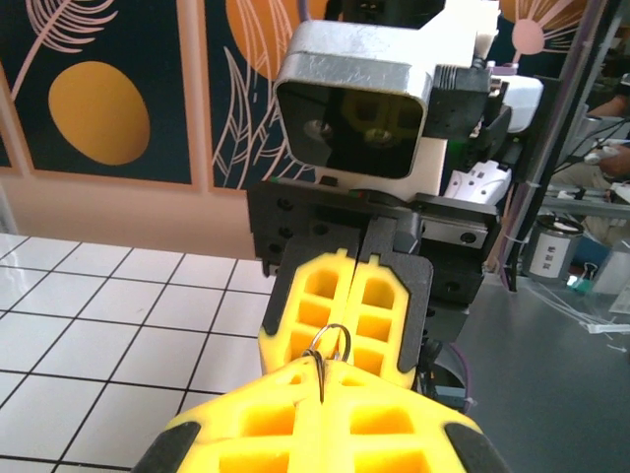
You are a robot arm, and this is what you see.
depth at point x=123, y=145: 710 millimetres
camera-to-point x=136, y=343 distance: 539 millimetres
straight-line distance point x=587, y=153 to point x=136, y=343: 758 millimetres
